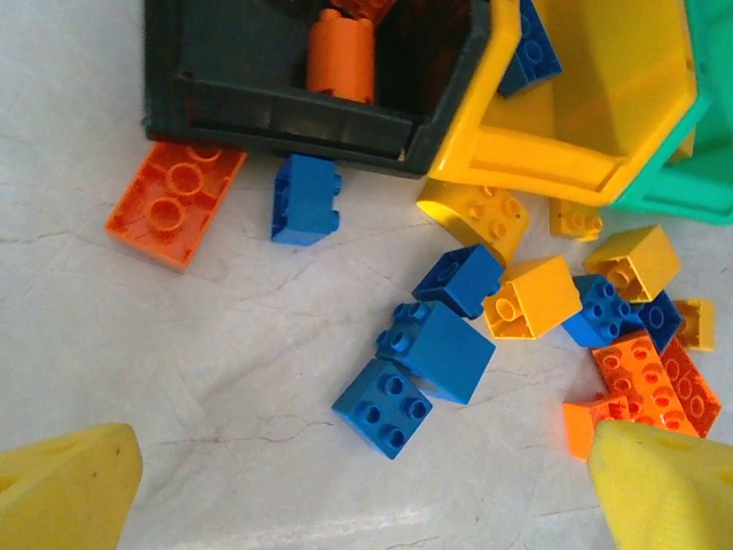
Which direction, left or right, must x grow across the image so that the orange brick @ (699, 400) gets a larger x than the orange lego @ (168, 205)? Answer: right
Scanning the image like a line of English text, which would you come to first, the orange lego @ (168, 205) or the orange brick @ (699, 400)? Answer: the orange lego
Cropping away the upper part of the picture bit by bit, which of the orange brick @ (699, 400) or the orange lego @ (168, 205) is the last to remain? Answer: the orange brick
